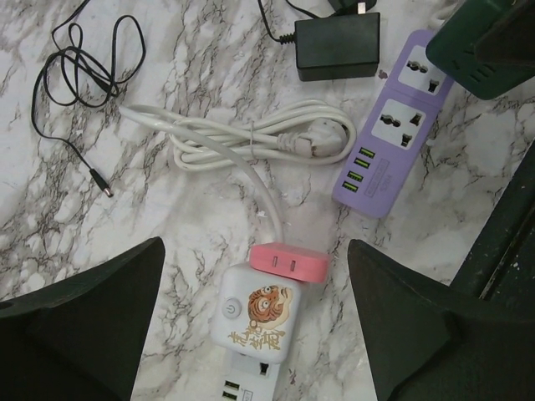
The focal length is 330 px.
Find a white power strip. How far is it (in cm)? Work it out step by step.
Pixel: (251, 384)
Endpoints: (226, 376), (274, 388)
Apparent size = sqrt((274 - 226)**2 + (388 - 376)**2) = 49 px
Physical size ~ 4.3 cm
Depth = focal length * physical size / apparent size = 330 * 4.3 / 49 = 29.0 cm
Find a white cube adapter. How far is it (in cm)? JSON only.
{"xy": [259, 317], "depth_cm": 21.8}
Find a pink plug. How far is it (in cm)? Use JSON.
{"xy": [290, 263], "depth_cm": 22.1}
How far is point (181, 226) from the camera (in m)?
0.329
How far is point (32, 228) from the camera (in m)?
0.361
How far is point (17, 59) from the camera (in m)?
0.378
